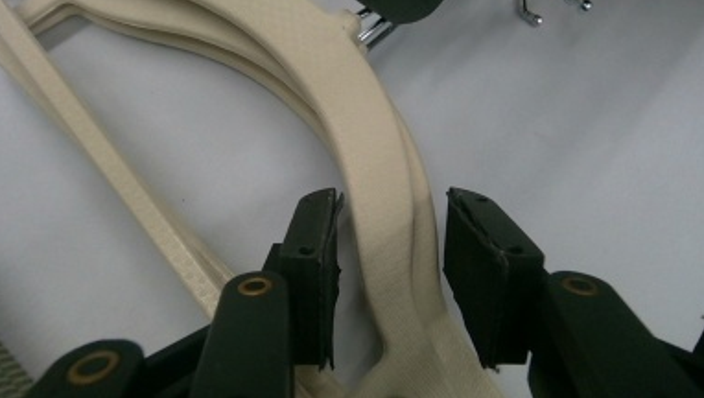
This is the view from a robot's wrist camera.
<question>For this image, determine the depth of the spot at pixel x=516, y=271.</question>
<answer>67 mm</answer>
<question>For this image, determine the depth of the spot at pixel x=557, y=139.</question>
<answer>132 mm</answer>
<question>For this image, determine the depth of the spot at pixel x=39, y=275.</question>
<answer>92 mm</answer>
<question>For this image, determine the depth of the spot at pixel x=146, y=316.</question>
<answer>98 mm</answer>
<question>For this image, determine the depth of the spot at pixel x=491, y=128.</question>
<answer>130 mm</answer>
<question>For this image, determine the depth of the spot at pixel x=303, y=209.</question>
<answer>87 mm</answer>
